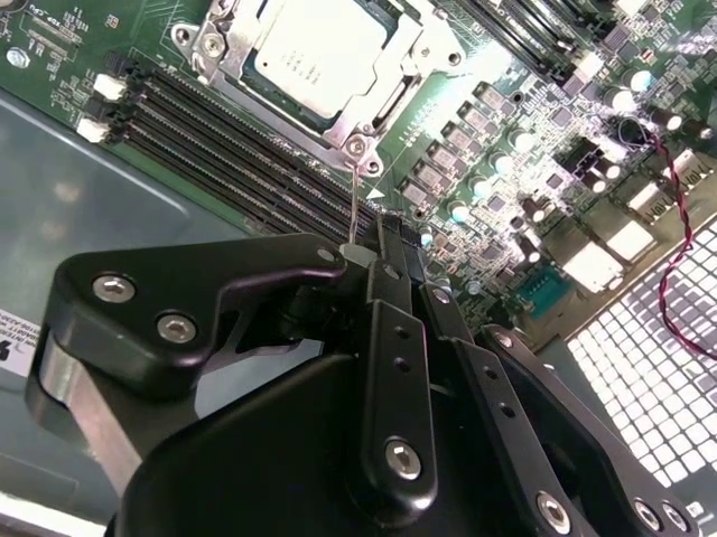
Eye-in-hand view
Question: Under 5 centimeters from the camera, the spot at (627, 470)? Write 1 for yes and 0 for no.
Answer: 0

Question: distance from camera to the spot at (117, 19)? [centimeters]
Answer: 17.2 centimeters

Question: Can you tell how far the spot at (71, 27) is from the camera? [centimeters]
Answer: 17.4 centimeters

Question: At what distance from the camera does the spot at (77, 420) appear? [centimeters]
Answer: 7.3 centimeters

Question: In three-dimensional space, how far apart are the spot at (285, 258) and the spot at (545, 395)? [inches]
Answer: 2.7 inches

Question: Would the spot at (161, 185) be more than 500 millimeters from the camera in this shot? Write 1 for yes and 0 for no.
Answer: 0

